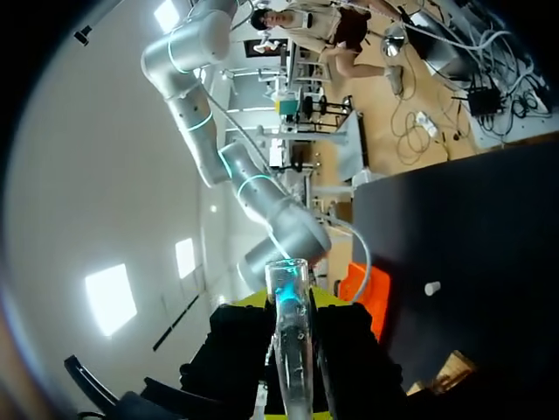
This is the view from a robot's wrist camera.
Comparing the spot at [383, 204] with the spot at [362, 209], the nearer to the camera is the spot at [383, 204].
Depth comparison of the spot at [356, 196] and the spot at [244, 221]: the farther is the spot at [244, 221].
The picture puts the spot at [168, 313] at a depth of 198.6 centimeters.
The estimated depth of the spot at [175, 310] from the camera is 222.1 centimeters.
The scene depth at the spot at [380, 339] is 39.2 centimeters.
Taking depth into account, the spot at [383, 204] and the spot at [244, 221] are 490.3 centimeters apart.
